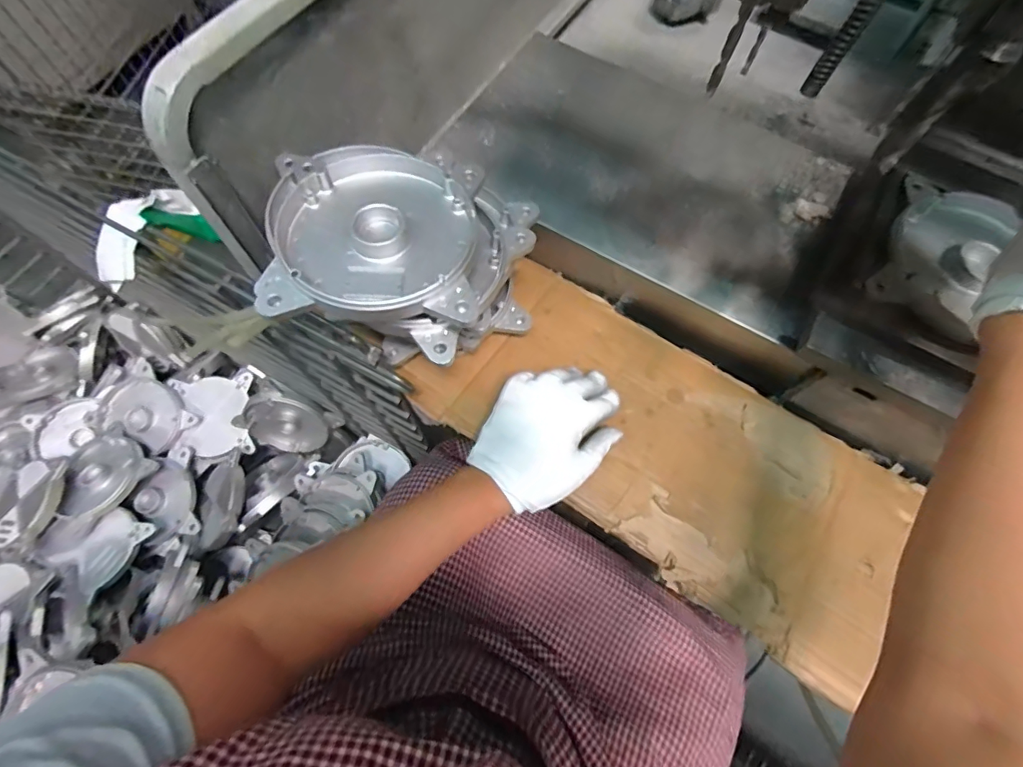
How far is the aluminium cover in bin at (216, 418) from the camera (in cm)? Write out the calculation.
Edge pixels: (173, 446), (254, 446)
Actual size ≈ 14.3 cm
Apparent size = 254 - 173 = 81 px
Focal length ≈ 480 px
Distance from the camera = focal length · actual size / apparent size = 480 · 14.3 / 81 = 84.7 cm
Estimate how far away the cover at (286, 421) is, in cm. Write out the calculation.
Edge pixels: (246, 404), (327, 444)
Actual size ≈ 15.7 cm
Apparent size = √((327 - 246)² + (444 - 404)²) = 90 px
Distance from the camera = focal length · actual size / apparent size = 480 · 15.7 / 90 = 83.7 cm
